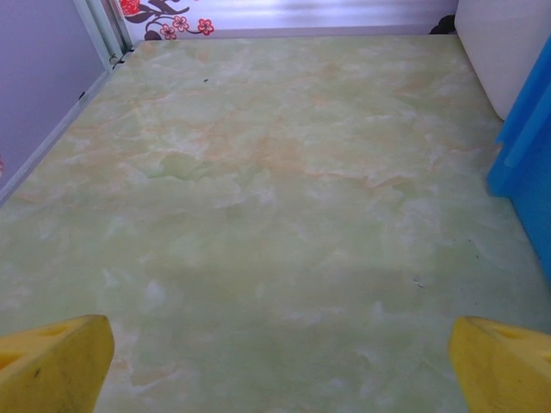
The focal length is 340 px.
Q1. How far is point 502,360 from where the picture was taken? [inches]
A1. 2.9 in

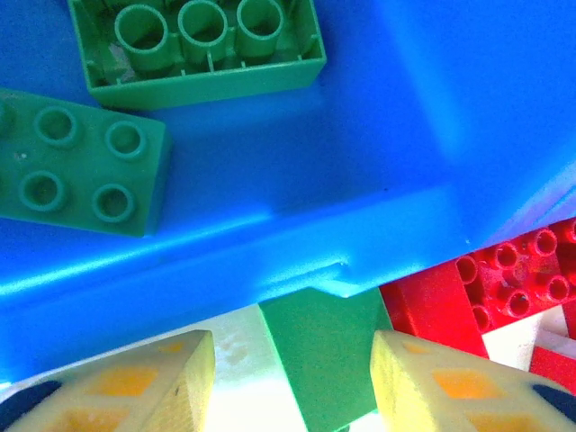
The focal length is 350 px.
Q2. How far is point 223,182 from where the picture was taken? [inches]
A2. 4.6 in

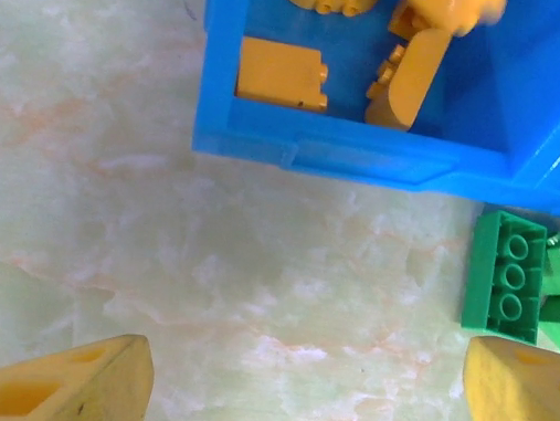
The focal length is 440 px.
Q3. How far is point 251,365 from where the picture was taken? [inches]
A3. 8.0 in

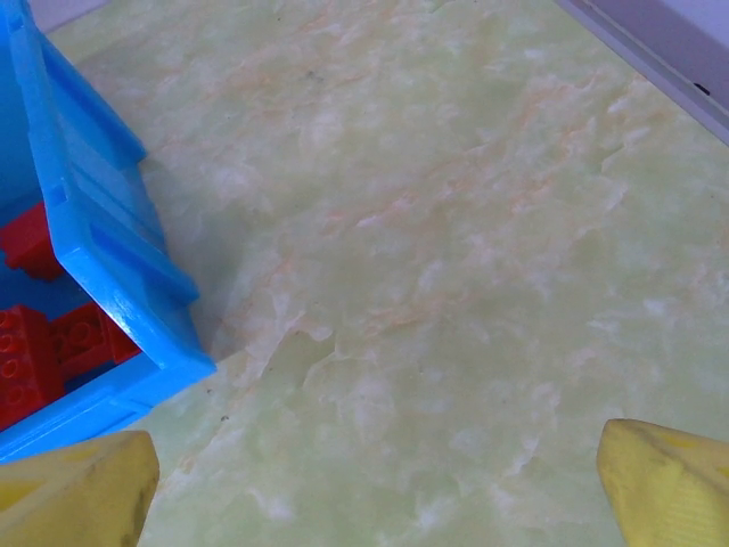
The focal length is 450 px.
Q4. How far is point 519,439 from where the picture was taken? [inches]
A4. 8.6 in

